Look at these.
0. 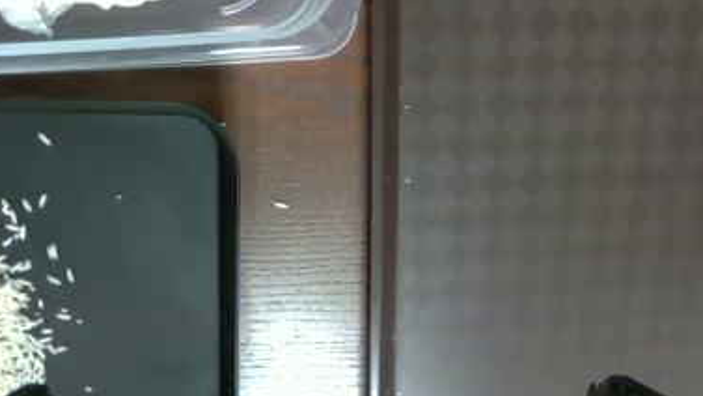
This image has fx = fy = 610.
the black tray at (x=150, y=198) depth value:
0.26 m.
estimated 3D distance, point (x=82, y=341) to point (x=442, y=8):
0.22 m.
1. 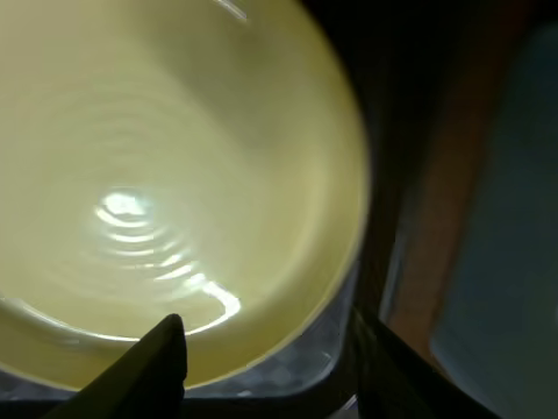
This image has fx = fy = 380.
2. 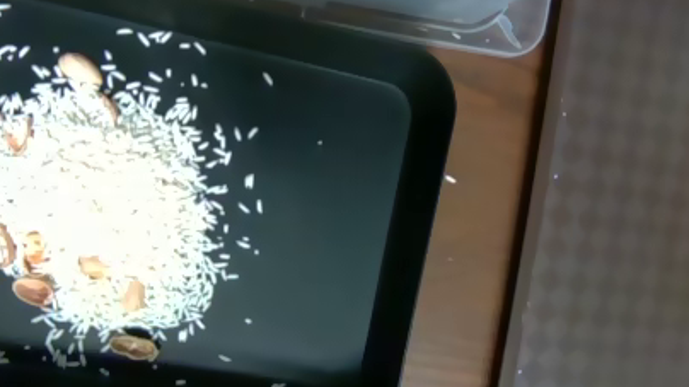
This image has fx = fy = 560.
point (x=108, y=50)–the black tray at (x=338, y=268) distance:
0.15 m.
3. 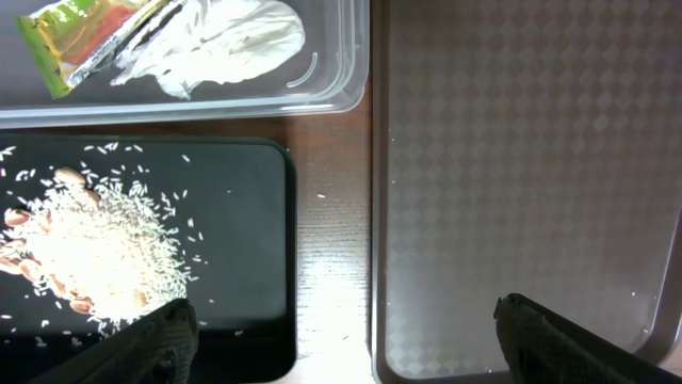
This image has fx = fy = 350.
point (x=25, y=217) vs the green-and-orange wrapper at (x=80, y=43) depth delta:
0.05 m.
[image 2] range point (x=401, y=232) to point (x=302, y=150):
0.06 m.
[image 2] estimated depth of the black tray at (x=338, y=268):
0.28 m.
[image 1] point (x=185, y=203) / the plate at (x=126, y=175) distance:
0.03 m.
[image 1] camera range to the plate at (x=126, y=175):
0.15 m.
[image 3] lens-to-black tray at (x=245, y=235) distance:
0.27 m.
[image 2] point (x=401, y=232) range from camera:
0.28 m.
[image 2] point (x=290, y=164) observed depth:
0.27 m.
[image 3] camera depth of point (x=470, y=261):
0.30 m.
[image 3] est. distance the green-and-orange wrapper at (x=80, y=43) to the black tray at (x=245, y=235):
0.16 m.
